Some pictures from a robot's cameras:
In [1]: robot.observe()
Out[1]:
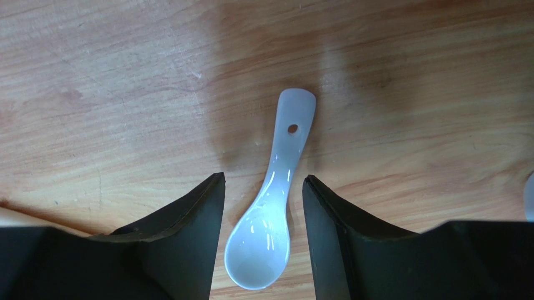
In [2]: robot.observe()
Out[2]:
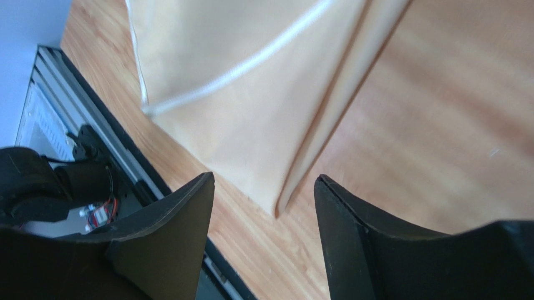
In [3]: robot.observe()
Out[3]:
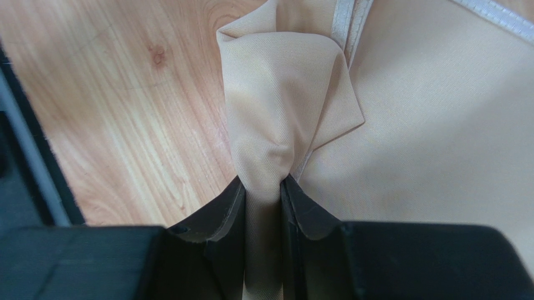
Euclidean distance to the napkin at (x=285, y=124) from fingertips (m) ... 0.043
